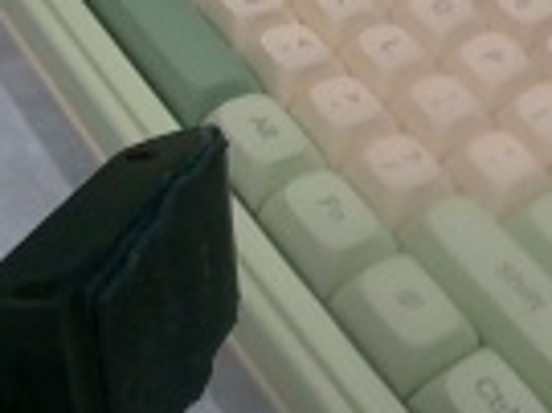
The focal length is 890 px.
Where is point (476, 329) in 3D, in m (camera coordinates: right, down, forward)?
(0.036, 0.022, 0.159)

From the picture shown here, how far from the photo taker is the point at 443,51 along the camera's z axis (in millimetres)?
201

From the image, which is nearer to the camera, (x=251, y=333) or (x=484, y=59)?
(x=251, y=333)

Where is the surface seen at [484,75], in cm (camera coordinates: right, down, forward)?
(4.6, -2.9, 19.3)

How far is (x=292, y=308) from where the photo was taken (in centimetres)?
16.3

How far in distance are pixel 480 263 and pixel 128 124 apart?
77 millimetres

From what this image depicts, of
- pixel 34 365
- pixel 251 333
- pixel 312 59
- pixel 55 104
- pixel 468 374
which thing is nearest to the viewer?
pixel 34 365

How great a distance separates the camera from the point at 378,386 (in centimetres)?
15.4

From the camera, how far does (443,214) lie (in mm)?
167

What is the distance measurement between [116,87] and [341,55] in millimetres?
48

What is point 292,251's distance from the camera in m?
0.170

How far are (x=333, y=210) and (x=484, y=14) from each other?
0.241ft

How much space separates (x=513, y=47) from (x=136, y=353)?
0.475ft

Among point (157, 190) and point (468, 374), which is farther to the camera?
point (468, 374)

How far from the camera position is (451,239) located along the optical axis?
16.4cm

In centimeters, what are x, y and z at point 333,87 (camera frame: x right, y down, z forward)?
(1.2, -2.5, 18.7)

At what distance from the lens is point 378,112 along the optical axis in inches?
7.22

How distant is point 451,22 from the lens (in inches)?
7.97

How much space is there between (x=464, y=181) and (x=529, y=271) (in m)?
0.026

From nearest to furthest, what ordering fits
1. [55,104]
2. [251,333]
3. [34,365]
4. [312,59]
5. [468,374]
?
[34,365] → [468,374] → [251,333] → [312,59] → [55,104]

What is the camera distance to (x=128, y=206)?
0.274ft
